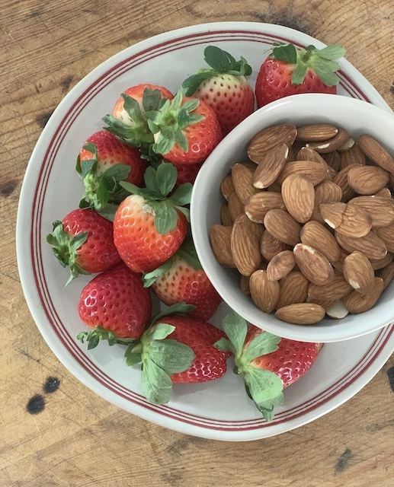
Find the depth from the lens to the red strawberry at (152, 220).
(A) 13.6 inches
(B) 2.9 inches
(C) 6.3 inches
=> A
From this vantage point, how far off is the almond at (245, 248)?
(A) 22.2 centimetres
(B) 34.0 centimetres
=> B
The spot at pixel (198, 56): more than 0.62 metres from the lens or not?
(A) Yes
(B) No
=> B
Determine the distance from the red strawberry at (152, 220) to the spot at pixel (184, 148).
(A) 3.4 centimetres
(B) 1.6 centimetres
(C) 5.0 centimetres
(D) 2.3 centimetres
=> A
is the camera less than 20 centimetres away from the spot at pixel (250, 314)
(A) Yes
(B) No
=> B
